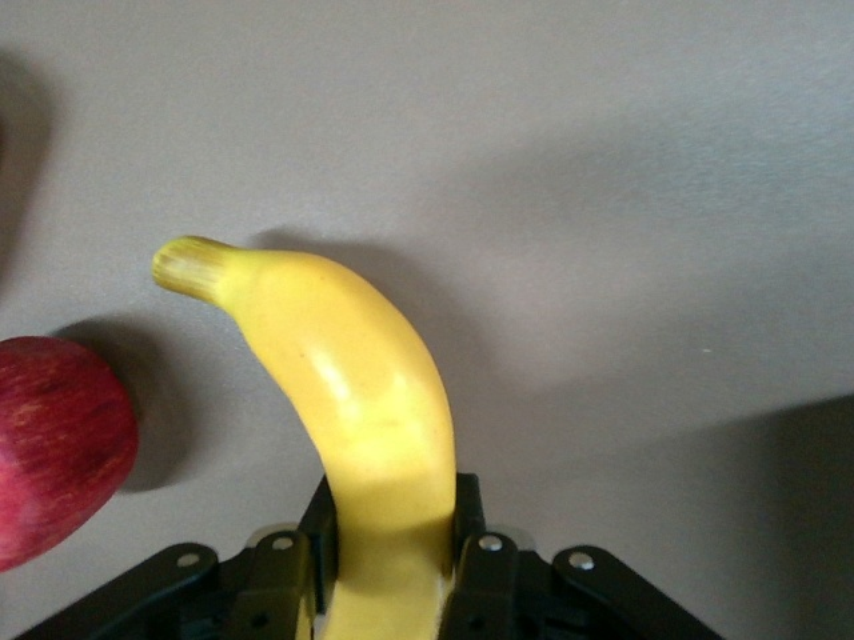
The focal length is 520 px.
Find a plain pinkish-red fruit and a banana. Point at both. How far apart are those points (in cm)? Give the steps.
Plain pinkish-red fruit: at (70, 439), depth ≈ 15.2 cm
Banana: at (354, 367), depth ≈ 13.2 cm
Gap across the image ≈ 9.0 cm
Depth gap = 15.2 - 13.2 = 2.0 cm
Total distance = √(gap across the image² + depth gap²) = √(9.0² + 2.0²) = 9.2 cm
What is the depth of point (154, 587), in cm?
10.0
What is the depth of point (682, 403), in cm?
17.6
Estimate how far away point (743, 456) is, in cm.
17.6
